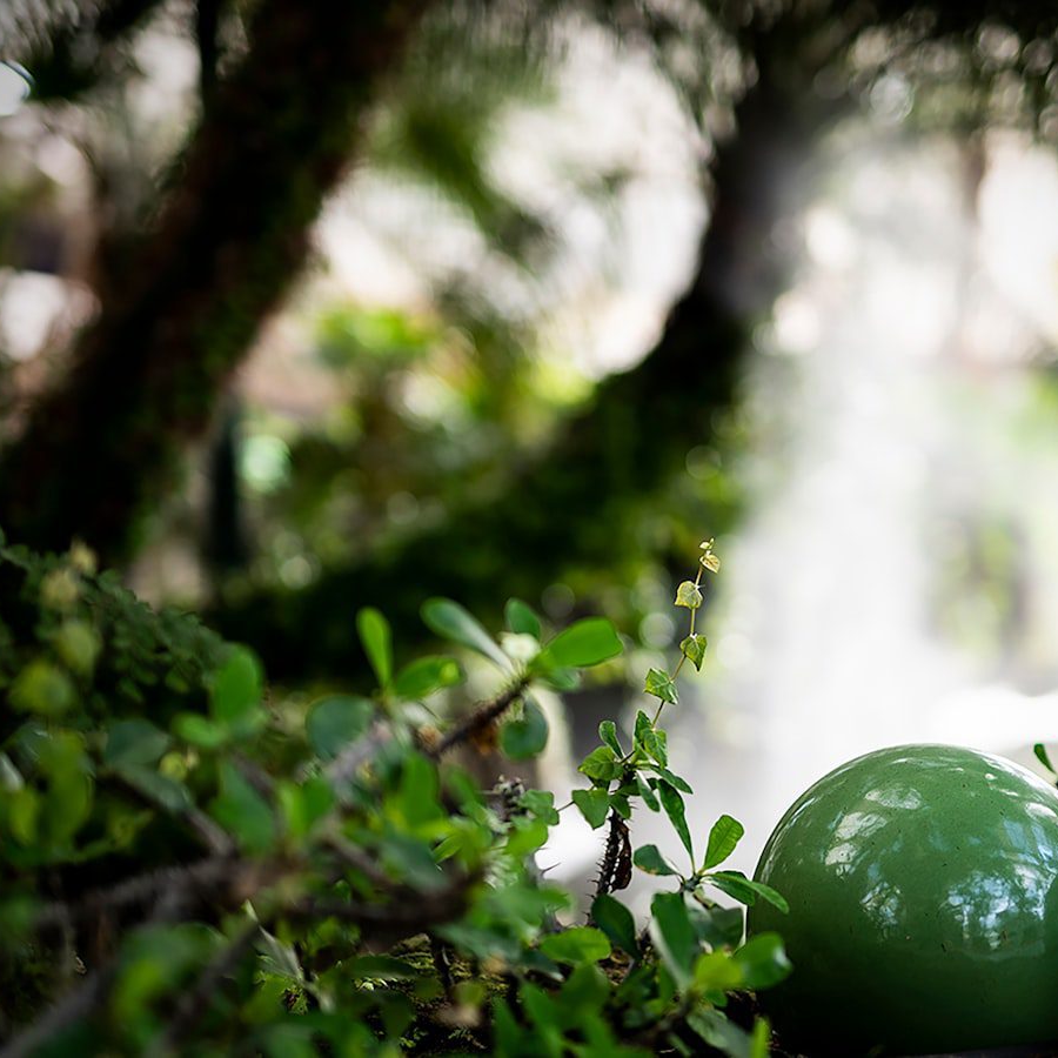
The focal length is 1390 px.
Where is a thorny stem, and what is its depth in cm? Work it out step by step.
Location: (616, 825)
Opposite edges: (597, 892), (703, 554)
Span in pixels = sqrt((703 - 597)^2 + (892 - 554)^2) = 354 px
True span ≈ 19.6 cm
Depth = focal length * true span / span in pixels = 1390 * 19.6 / 354 = 77.0 cm
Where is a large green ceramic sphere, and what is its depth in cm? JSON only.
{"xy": [939, 908], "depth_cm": 73.0}
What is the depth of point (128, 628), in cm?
86.8
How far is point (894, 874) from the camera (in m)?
0.74
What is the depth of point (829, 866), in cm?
76.5
